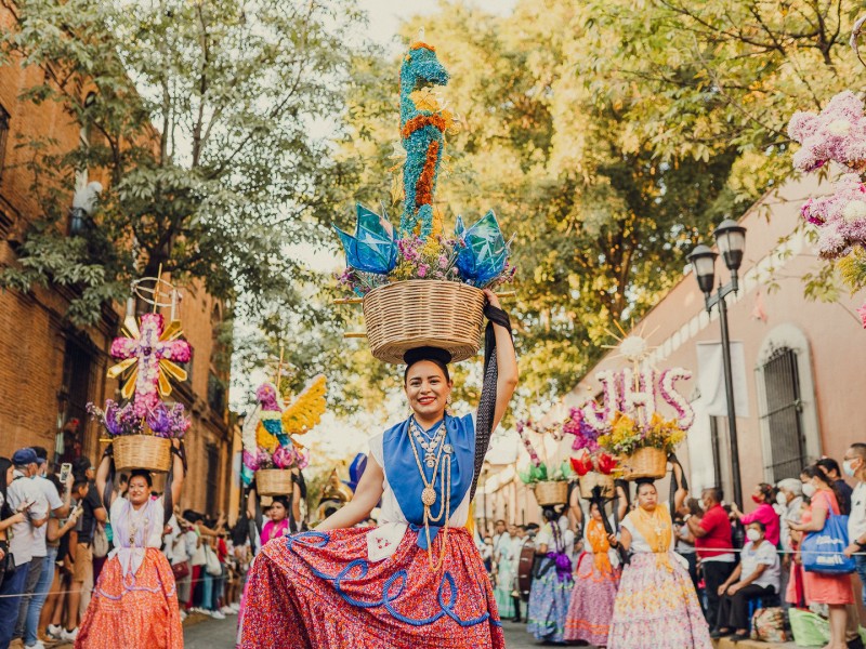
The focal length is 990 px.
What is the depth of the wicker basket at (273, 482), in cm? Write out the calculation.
Edge pixels: (255, 482), (293, 482)
Physical size ~ 41.6 cm
Apparent size = 293 - 255 = 38 px
Distance from the camera = focal length * physical size / apparent size = 990 * 41.6 / 38 = 1083.8 cm
